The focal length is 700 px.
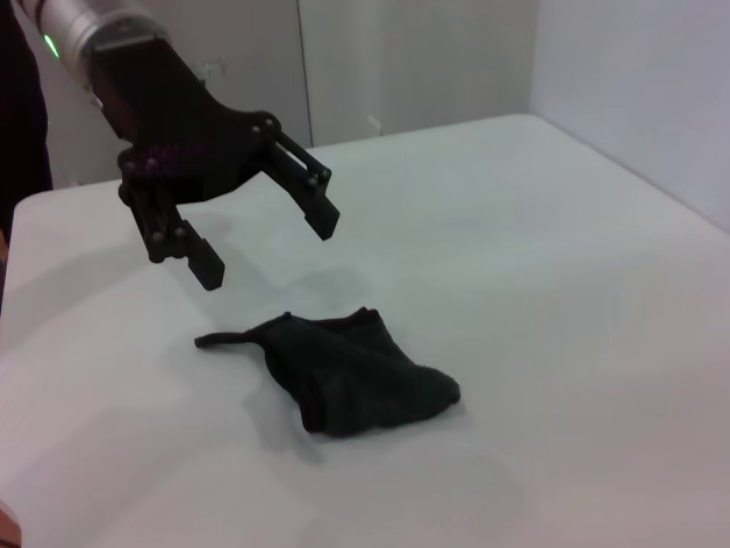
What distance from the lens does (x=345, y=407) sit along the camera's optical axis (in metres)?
0.420

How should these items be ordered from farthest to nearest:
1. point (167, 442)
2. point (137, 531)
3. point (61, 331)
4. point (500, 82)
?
point (500, 82) → point (61, 331) → point (167, 442) → point (137, 531)

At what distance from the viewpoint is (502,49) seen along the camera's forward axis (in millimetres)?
1110

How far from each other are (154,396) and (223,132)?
185mm

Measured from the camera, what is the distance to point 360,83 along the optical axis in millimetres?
1729

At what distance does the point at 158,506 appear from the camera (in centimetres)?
38.4

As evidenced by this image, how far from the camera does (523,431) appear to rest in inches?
16.66

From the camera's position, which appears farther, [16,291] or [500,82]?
[500,82]

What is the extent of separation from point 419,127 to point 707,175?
91.0 cm

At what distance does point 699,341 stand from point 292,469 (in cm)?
29.3

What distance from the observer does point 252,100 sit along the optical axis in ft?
6.904

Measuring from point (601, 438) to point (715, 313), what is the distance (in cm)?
16.5

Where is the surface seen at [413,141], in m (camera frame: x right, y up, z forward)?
(0.054, 0.148, 0.785)

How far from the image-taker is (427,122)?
143.3cm

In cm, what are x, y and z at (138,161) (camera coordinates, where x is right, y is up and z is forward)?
(-11.4, 5.7, 35.9)

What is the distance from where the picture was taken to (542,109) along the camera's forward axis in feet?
2.724

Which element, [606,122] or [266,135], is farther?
[606,122]

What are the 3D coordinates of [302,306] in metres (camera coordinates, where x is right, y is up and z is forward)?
(-0.047, -0.025, 0.536)

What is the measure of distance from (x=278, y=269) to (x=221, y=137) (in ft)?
0.712

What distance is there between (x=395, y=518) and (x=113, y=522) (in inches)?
5.86

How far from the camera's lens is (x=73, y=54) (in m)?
0.394

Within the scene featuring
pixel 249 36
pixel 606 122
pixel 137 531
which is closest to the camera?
pixel 137 531

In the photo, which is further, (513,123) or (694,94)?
(513,123)
